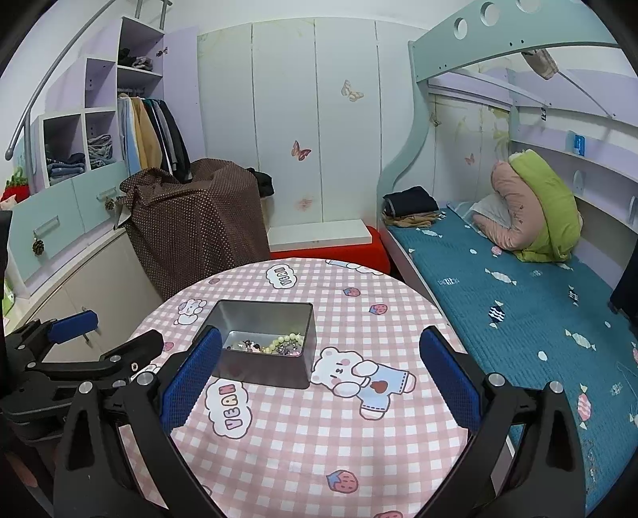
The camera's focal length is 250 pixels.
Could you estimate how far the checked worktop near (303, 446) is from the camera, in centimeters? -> 20.7 centimeters
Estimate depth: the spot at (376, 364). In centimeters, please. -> 30.1 centimeters
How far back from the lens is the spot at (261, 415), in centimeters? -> 24.3 centimeters
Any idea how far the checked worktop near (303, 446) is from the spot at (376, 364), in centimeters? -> 14.5 centimeters
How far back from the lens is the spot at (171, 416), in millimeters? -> 56 millimeters
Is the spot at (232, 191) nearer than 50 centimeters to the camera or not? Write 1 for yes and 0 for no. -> 0
